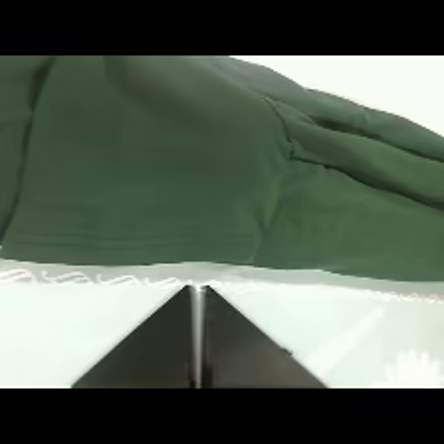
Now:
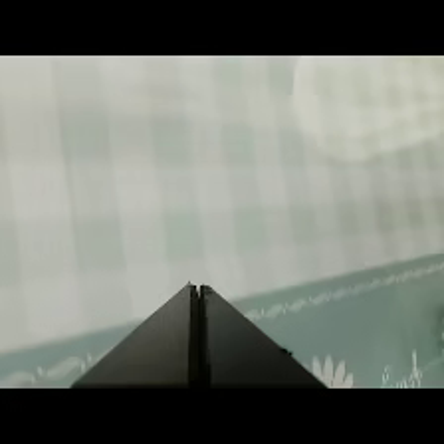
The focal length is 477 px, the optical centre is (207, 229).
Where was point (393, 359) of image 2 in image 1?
out of view
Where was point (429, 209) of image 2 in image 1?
out of view
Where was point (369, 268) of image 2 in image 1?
out of view
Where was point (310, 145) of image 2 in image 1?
out of view
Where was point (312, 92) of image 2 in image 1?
out of view
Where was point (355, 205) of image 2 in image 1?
out of view
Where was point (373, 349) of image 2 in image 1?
out of view
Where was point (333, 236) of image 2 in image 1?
out of view
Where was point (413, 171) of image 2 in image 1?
out of view
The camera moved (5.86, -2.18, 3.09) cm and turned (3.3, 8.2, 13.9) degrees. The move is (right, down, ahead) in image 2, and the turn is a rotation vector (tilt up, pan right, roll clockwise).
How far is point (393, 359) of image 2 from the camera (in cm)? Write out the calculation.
Match in image 1: out of view, so can't triangulate
Estimated depth ≈ 54.8 cm
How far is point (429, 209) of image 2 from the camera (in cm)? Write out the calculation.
Match in image 1: out of view, so can't triangulate
Estimated depth ≈ 65.7 cm
